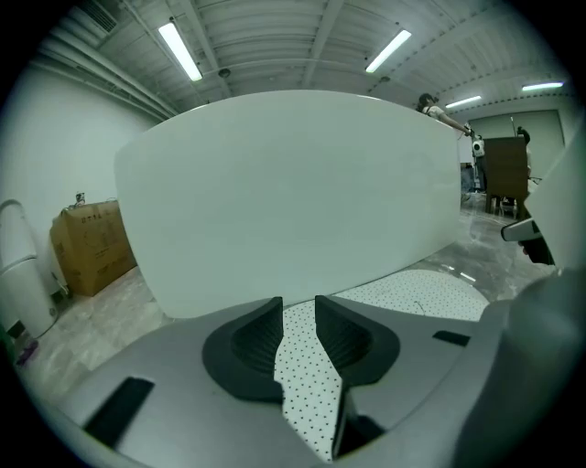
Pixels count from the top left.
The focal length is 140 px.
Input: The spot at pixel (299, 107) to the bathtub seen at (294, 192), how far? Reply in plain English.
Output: Around 20.8 centimetres.
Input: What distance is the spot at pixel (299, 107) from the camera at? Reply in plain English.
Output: Depth: 26.0 centimetres.
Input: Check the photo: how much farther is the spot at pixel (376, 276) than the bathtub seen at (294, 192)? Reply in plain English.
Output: 11.5 centimetres more distance.
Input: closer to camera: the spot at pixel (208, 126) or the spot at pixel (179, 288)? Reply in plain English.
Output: The spot at pixel (208, 126), it seems.
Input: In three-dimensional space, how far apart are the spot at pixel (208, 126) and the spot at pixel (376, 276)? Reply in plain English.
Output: Looks like 65.0 centimetres.
